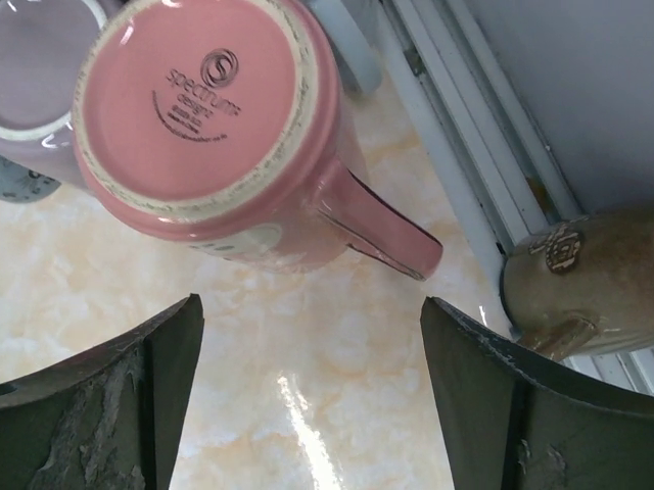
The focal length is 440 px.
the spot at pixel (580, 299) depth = 17.3cm
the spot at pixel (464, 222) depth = 22.9cm
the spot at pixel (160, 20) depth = 13.4cm
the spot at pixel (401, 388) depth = 21.7cm
